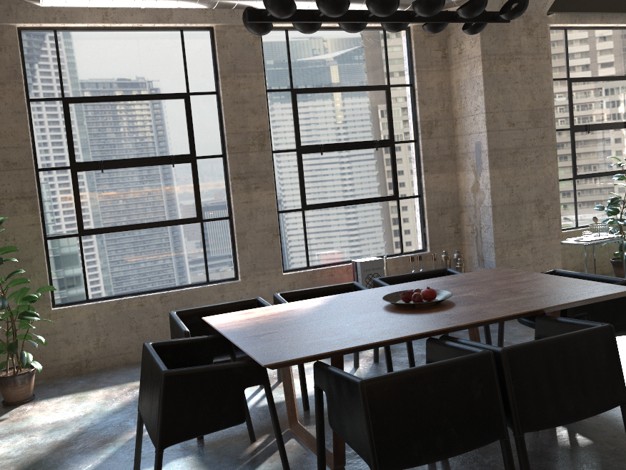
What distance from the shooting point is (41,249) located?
566 centimetres

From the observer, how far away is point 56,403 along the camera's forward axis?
5.01 metres

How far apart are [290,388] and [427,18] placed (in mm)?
2495

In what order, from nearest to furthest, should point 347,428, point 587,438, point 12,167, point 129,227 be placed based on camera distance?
1. point 347,428
2. point 587,438
3. point 12,167
4. point 129,227

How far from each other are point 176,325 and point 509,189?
4180mm

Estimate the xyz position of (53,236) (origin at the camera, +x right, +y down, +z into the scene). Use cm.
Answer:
(-237, 1, 575)

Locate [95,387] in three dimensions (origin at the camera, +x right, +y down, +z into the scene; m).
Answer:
(-1.84, 1.29, 5.36)

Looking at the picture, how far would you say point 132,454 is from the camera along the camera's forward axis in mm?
3928

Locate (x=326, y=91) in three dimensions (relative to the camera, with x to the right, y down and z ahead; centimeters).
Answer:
(14, -152, 672)

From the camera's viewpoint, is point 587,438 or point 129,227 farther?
point 129,227

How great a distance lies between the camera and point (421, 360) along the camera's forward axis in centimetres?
532

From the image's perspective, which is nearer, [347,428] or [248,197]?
[347,428]

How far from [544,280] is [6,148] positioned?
4555mm

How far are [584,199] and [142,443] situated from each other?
6.39m

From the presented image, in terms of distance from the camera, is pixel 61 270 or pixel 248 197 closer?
pixel 61 270

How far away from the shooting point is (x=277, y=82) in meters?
6.51

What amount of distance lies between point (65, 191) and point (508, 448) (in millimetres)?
4489

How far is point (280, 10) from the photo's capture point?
10.9 ft

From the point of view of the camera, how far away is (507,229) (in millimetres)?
6937

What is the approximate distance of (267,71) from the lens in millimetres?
6463

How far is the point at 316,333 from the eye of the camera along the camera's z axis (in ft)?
11.4

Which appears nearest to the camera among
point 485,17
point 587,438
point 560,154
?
point 587,438

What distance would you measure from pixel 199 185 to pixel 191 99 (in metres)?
0.85
